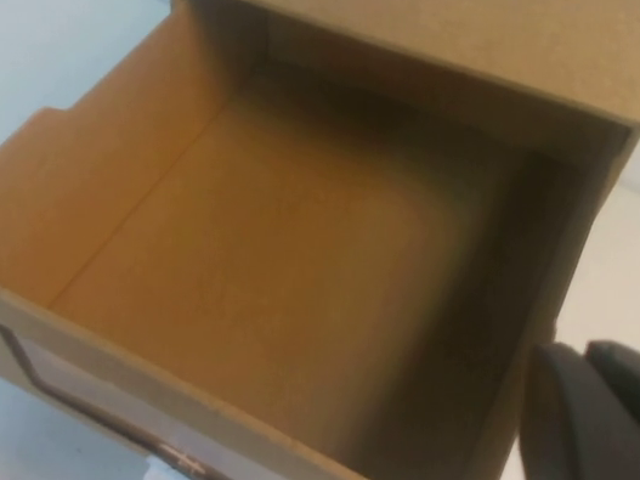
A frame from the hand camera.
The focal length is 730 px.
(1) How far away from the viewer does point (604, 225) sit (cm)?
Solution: 76.1 centimeters
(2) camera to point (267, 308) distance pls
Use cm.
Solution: 44.7 centimeters
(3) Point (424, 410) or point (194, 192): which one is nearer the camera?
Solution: point (424, 410)
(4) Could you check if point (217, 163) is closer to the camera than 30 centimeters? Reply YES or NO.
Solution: NO
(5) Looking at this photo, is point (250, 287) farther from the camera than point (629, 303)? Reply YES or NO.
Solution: NO
